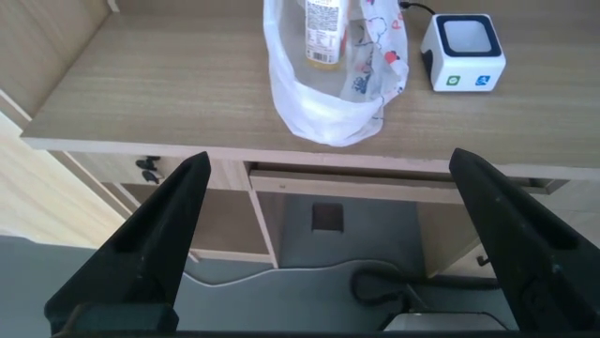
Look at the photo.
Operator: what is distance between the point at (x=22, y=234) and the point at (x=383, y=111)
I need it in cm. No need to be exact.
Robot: 114
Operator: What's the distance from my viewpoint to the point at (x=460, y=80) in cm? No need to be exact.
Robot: 46
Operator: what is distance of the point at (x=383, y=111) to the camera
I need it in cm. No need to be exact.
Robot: 46
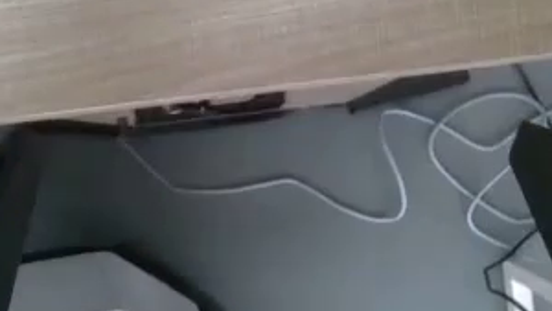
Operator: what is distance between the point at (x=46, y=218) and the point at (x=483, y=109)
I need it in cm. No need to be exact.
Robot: 77
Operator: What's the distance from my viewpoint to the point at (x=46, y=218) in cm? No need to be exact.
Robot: 102
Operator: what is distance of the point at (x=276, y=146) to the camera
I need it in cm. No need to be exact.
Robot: 104
